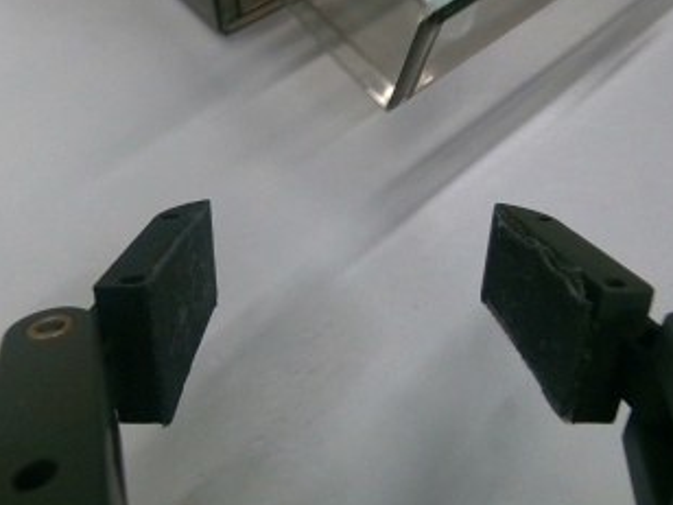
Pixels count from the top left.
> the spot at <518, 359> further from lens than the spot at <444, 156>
no
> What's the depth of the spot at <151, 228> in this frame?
9.1cm
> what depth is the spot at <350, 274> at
13.8cm
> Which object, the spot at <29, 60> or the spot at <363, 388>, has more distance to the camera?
the spot at <29, 60>
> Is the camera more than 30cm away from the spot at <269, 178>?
no
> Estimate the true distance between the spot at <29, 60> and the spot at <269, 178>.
10.1cm
